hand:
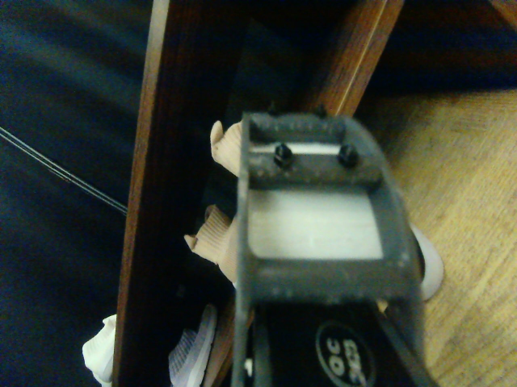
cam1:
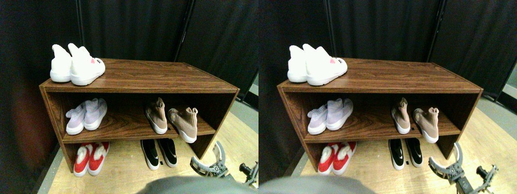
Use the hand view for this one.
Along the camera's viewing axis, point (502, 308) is 12.7 centimetres out.
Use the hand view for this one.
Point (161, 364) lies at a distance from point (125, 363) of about 8.5 centimetres.
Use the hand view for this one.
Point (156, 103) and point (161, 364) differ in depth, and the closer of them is point (156, 103).
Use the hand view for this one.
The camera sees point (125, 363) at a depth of 28.2 centimetres.
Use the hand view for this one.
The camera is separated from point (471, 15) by 13.9 centimetres.
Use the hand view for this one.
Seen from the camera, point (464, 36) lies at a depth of 15.7 centimetres.
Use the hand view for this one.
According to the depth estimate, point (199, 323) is 36.0 centimetres from the camera.
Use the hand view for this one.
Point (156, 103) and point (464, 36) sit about 21.9 centimetres from each other.
